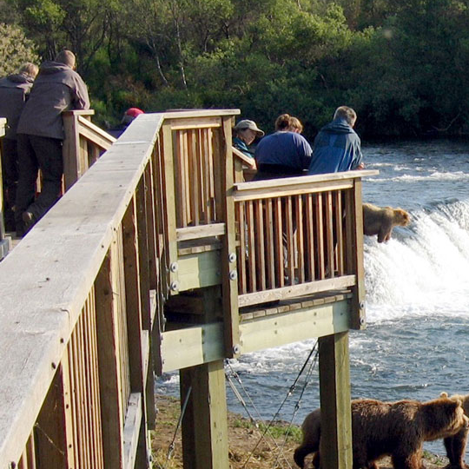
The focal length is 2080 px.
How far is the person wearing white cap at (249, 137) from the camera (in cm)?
1823.4
